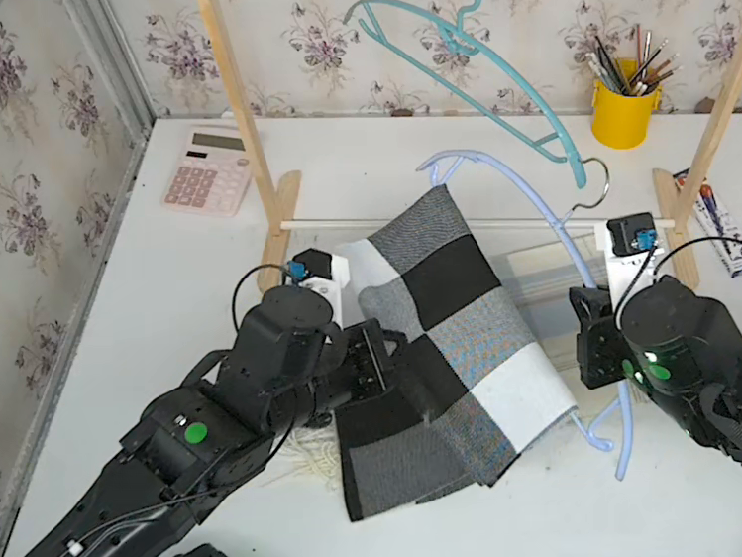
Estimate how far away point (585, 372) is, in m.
0.605
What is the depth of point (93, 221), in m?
1.122
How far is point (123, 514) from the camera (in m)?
0.474
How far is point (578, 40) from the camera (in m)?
1.175
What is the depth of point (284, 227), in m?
1.071
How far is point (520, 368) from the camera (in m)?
0.720
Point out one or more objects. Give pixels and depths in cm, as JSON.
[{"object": "teal clothes hanger", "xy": [540, 146], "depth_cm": 81.9}, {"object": "yellow pencil cup", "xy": [621, 121], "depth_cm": 116.7}, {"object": "pink calculator", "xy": [209, 172], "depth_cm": 112.9}, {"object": "pencils in cup", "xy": [650, 67], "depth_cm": 114.1}]
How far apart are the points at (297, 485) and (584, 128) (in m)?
0.708
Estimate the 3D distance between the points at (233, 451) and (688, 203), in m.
0.782
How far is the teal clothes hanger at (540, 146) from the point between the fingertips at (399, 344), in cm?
26.8
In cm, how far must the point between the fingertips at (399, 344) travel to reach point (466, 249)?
12.5
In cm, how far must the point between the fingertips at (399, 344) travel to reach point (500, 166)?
21.3
